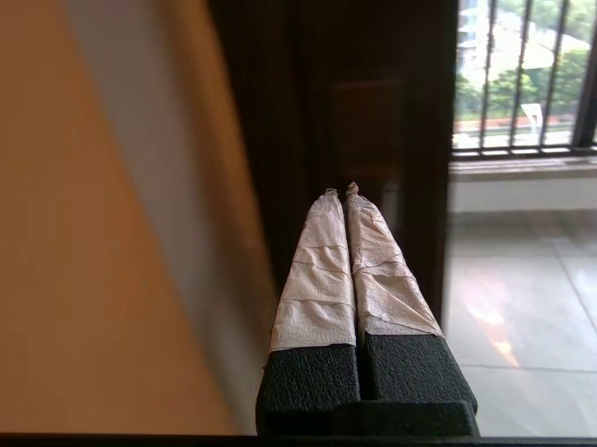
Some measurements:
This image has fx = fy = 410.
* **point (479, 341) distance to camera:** 1.56 metres
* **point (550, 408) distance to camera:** 1.27 metres
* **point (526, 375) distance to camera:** 1.39 metres
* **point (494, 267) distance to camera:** 1.89 metres
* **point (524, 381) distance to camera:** 1.37 metres
